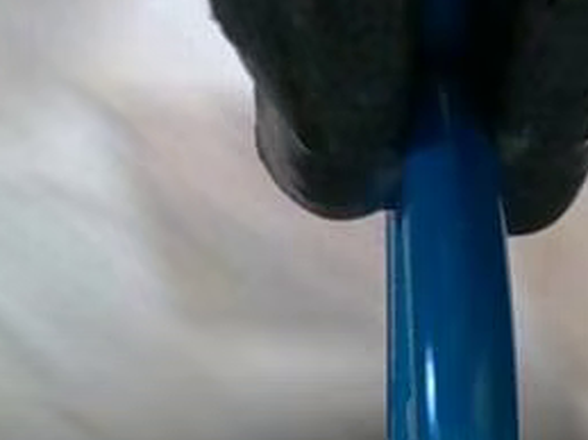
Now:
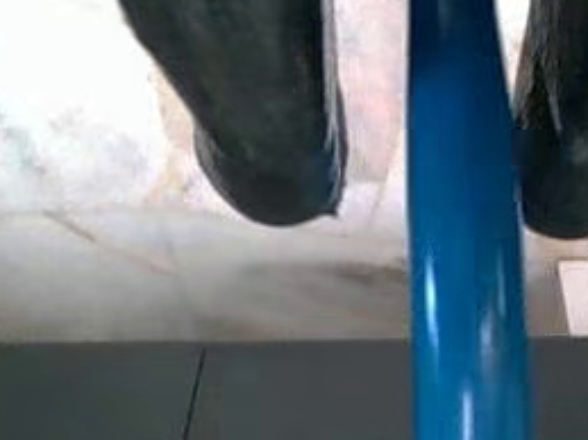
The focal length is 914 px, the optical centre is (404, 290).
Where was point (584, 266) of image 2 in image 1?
out of view
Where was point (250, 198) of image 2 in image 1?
on the gripper
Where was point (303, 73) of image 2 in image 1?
on the gripper
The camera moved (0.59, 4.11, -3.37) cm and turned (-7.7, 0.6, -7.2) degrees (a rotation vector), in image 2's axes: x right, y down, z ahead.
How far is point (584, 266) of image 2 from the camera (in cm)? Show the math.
In image 1: out of view, so can't triangulate
Depth by eye ≈ 102.7 cm
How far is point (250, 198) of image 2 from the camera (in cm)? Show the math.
In image 1: it moves with the camera, so can't triangulate
Depth by eye ≈ 9.0 cm
